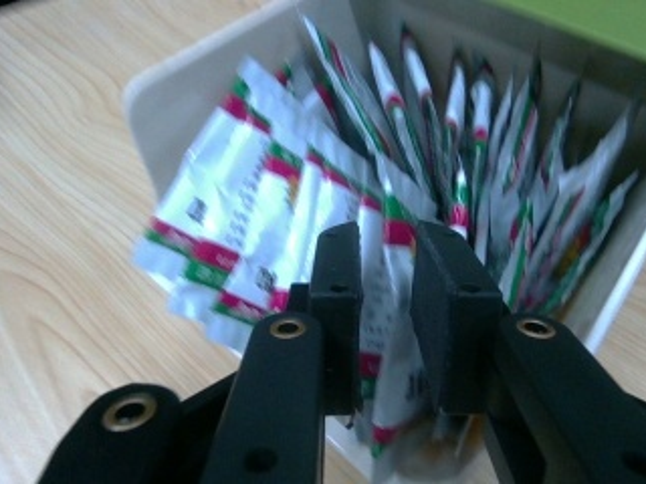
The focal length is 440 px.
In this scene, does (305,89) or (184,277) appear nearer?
(184,277)

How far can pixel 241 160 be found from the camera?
0.477 ft

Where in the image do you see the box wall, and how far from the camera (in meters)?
[178, 91], 0.138 meters

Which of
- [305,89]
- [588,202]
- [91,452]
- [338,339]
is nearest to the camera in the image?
[91,452]

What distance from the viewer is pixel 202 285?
0.13 meters

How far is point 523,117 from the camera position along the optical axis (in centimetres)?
14.1

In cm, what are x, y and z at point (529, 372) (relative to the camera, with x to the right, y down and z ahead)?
(2.8, 1.8, 5.9)

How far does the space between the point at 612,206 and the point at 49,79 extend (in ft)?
1.21

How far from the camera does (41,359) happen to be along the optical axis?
0.20 meters

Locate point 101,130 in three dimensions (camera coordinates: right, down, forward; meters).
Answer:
(-0.144, -0.073, 0.292)

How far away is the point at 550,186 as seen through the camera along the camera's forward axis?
12.2 cm

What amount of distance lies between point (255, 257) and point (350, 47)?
0.346ft

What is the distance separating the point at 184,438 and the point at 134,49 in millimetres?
366

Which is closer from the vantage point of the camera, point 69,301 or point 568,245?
point 568,245

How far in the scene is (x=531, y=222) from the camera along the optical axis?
12.4cm

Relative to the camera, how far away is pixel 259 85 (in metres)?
0.15

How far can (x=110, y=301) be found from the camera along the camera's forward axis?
21.4cm

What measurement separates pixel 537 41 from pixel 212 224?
130mm
